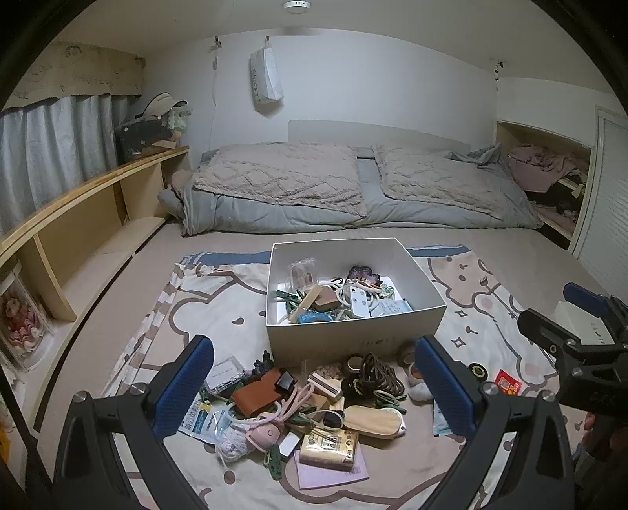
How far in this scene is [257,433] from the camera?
0.244m

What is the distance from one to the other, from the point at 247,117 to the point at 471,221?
118.6 centimetres

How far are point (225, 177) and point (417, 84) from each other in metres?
1.133

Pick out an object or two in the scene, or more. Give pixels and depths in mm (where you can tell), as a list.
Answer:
- wooden shelf (98,184)
- white box (353,334): 356 mm
- patterned blanket (463,314): 484 mm

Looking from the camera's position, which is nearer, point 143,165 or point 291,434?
point 291,434

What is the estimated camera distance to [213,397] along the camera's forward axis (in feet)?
1.051

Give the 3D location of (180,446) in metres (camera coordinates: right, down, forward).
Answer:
(-0.188, 0.253, 0.236)

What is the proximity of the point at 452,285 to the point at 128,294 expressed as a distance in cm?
88.0

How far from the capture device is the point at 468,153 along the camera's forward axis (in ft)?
3.785

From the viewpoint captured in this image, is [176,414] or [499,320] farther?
[499,320]

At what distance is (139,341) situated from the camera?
1.218ft

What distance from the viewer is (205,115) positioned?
3.175 ft

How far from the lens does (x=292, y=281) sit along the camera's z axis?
559 millimetres

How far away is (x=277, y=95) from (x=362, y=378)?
3.744ft

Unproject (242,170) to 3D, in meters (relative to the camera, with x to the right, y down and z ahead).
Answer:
(-0.266, -0.378, 0.841)

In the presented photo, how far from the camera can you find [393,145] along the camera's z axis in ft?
3.447

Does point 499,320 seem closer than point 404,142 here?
Yes

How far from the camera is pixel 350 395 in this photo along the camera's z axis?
1.063 ft
